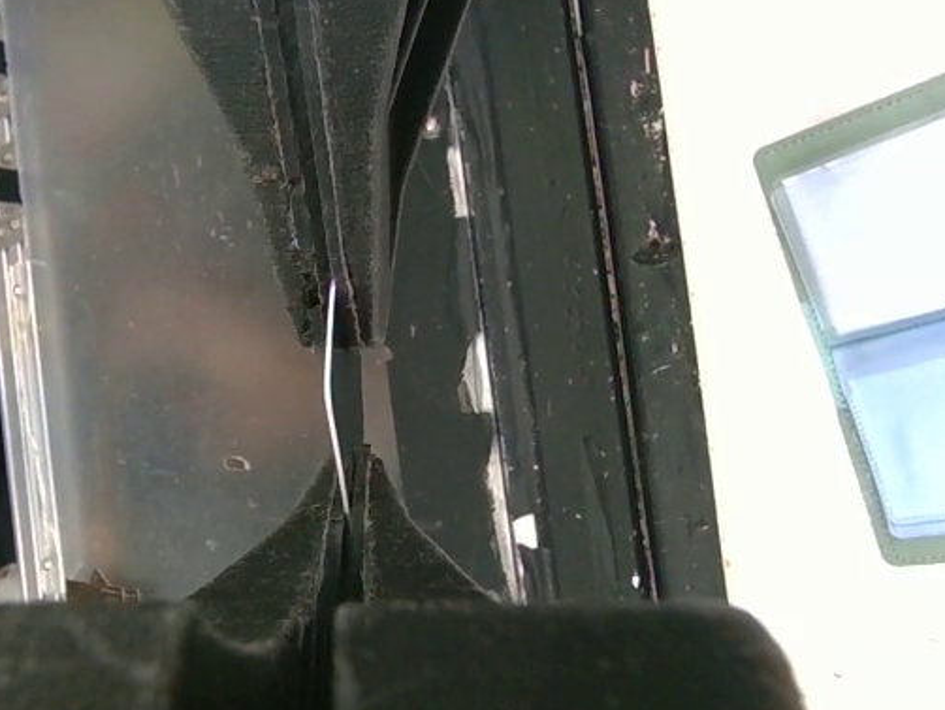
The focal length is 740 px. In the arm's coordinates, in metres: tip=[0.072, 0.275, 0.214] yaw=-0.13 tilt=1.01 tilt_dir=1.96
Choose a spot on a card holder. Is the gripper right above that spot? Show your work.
Card holder: pixel (874, 191)
Spot straight below the gripper: (674, 402)
Offset right in the picture ≈ 0.071 m
Offset up in the picture ≈ 0.078 m
Picture right, in the arm's axes = (cos(yaw), sin(yaw)) = (cos(-0.13), sin(-0.13)) = (0.992, -0.130)
Picture up, in the arm's axes = (-sin(yaw), cos(yaw)) = (0.130, 0.992)
Move = offset right * picture right + offset up * picture up = 0.071 * (0.992, -0.130) + 0.078 * (0.130, 0.992) = (0.081, 0.068) m
Target = tip + move = (0.072, 0.275) + (0.081, 0.068) = (0.153, 0.343) m
Distance to move = sqrt(0.081^2 + 0.068^2) = 0.106 m
Lined up (within 0.02 m)? 0.106 >= 0.02, so no
